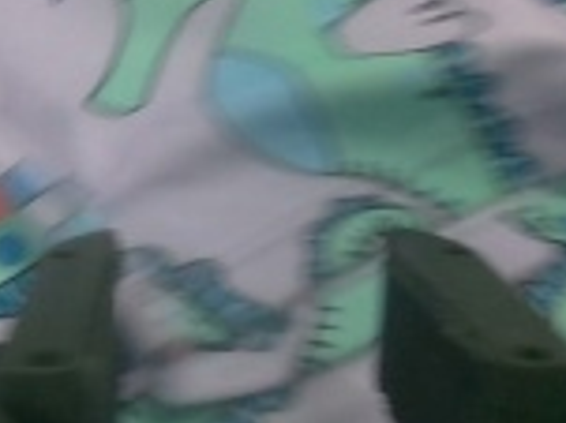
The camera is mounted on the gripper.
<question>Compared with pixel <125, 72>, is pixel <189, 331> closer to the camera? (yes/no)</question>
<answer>yes</answer>
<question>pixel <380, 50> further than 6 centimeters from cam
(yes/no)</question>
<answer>yes</answer>
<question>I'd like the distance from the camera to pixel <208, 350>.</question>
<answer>Pixel <208, 350> appears at a camera distance of 12.4 centimeters.</answer>
